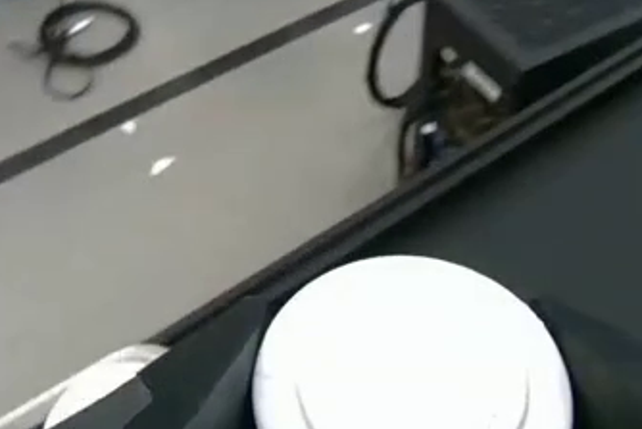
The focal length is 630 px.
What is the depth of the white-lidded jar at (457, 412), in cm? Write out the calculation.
True size ≈ 4.4 cm
Endpoints: (254, 407), (571, 415)
Size in the image = √((571 - 254)² + (415 - 407)²) = 317 px
Distance = focal length × true size / size in the image = 630 × 4.4 / 317 = 8.7 cm
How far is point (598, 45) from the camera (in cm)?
90.8
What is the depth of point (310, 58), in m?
1.772
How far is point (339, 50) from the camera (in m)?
1.790
